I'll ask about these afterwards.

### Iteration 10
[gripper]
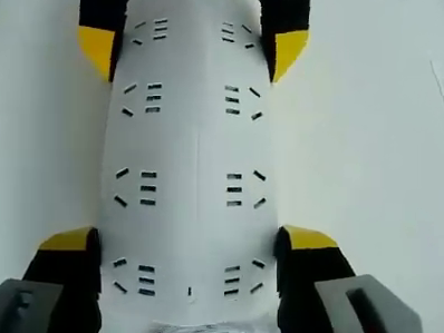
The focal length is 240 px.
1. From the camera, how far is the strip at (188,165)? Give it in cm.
10.6 cm.
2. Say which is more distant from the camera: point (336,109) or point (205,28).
Point (336,109).
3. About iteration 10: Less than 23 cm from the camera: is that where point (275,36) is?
Yes.

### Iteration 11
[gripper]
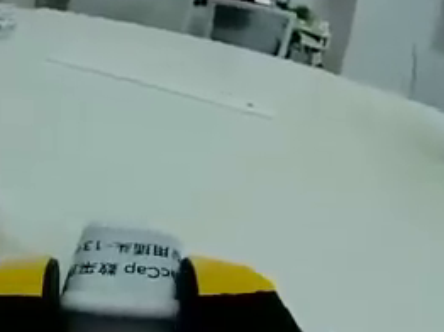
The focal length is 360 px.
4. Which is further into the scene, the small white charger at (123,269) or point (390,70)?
Point (390,70).
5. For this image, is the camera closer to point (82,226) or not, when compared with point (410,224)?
Yes.

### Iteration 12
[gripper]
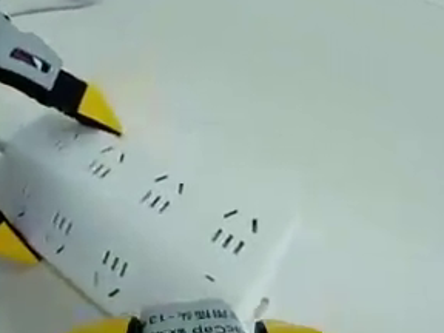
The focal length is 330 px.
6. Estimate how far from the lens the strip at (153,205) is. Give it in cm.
17.3 cm.
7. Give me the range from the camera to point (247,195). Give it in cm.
18.6 cm.
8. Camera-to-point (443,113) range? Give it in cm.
19.5 cm.
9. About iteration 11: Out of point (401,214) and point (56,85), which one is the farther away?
Point (56,85).
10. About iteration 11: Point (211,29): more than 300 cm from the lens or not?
No.

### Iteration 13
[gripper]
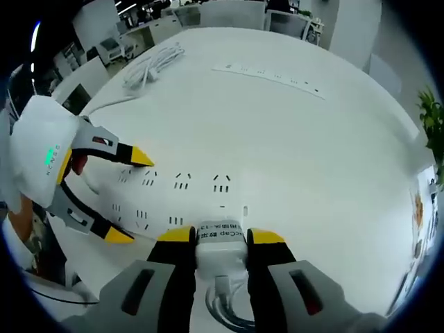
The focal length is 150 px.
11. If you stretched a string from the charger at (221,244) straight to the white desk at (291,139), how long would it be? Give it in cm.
18.5 cm.
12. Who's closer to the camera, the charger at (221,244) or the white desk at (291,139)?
The charger.
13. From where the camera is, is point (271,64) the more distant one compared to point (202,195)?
Yes.
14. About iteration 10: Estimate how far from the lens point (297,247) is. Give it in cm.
9.0 cm.
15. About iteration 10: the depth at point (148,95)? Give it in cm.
11.0 cm.
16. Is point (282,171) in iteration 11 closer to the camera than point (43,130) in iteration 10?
No.
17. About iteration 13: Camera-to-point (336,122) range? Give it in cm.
21.8 cm.
